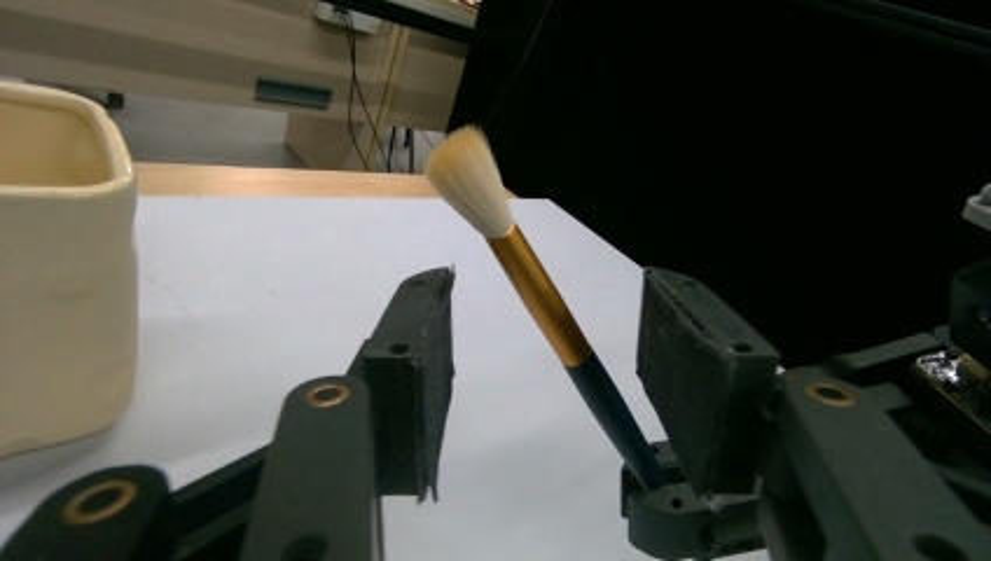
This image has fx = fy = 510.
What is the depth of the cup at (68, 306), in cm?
18.7
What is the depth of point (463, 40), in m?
1.25
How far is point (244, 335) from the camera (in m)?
0.27
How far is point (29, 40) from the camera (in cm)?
101.2
